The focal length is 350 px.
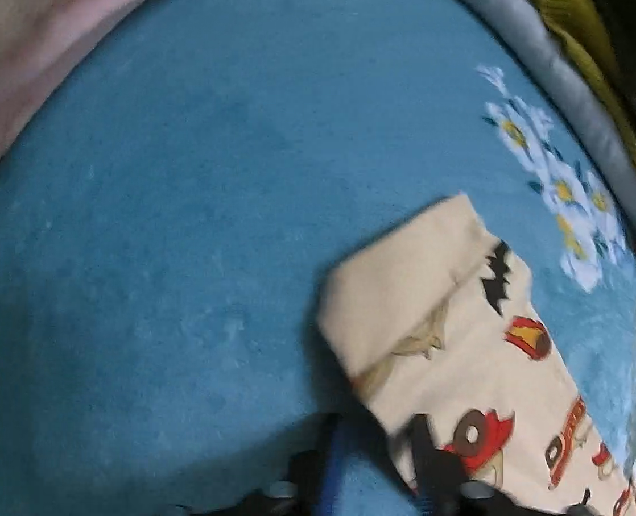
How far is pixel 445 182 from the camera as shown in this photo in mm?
174

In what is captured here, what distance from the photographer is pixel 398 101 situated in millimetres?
172

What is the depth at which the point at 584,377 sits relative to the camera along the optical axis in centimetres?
20.7

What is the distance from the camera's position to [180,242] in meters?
0.115

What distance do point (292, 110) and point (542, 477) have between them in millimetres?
233

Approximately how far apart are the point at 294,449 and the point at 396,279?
75mm

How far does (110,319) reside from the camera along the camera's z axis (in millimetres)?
100

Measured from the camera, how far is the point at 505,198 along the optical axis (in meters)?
0.195

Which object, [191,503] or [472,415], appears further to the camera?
[472,415]

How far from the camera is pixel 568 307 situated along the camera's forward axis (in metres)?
0.208

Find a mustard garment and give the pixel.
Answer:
(566, 5)

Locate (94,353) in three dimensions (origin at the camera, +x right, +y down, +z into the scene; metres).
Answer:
(-0.075, 0.026, 0.095)

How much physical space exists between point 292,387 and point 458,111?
183mm

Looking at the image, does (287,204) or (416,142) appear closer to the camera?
(287,204)

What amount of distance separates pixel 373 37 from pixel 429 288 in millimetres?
152

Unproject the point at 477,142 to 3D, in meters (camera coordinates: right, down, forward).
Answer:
(0.094, -0.076, 0.193)

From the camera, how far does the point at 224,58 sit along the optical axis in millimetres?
138

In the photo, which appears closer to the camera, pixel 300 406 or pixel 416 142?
pixel 300 406
